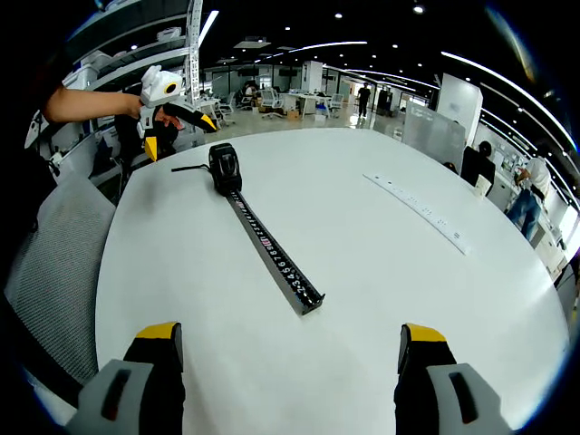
The estimated depth of the spot at pixel column 290, row 394 from the camera is 11.6 cm.
Looking through the camera, the spot at pixel column 402, row 357 is about 7.1 cm away.
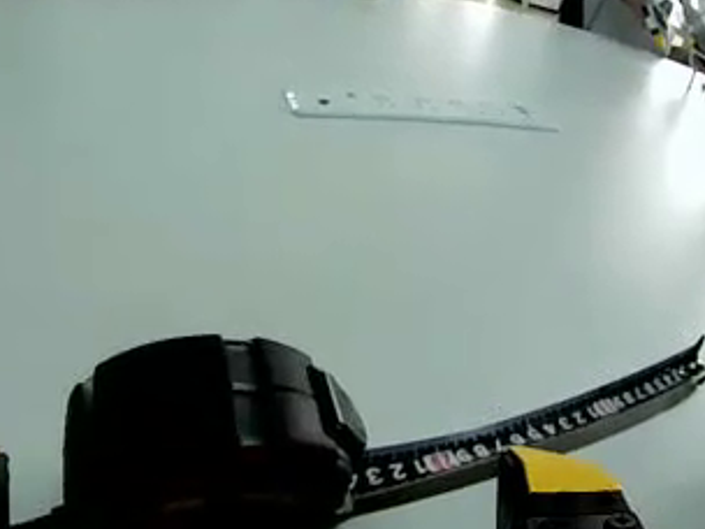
The estimated depth of the spot at pixel column 643, row 161 from the camera is 48.9 cm.
Looking through the camera, the spot at pixel column 509, row 138 is about 43.9 cm away.
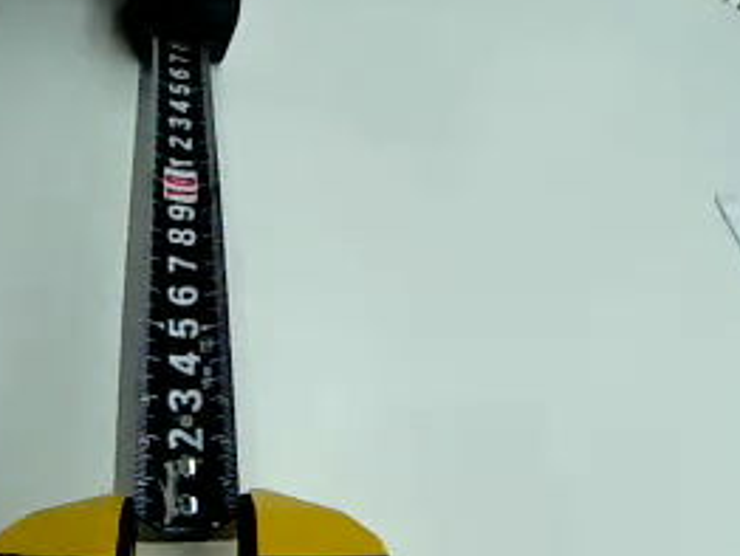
The estimated depth of the spot at pixel column 7, row 12 from the camera is 21.5 cm.
Looking through the camera, the spot at pixel column 21, row 125 is about 17.8 cm away.
